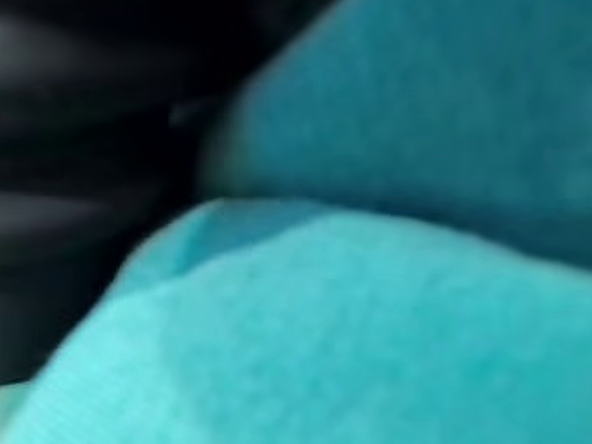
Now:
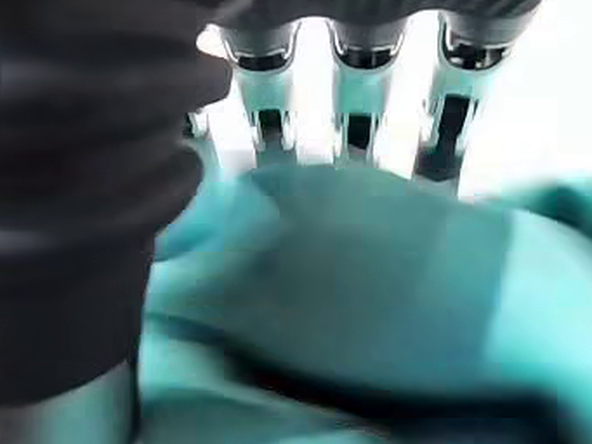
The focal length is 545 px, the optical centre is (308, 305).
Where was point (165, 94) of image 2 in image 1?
on the gripper
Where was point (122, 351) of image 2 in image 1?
on the gripper
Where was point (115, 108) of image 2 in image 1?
on the gripper
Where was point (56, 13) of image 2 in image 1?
on the gripper
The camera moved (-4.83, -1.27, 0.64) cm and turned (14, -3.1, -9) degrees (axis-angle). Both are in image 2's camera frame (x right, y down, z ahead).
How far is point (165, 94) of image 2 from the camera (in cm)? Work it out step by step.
Same point in image 1: it moves with the camera, so can't triangulate
Depth by eye: about 5.5 cm
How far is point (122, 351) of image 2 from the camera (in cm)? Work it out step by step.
Same point in image 1: it moves with the camera, so can't triangulate
Depth by eye: about 6.8 cm
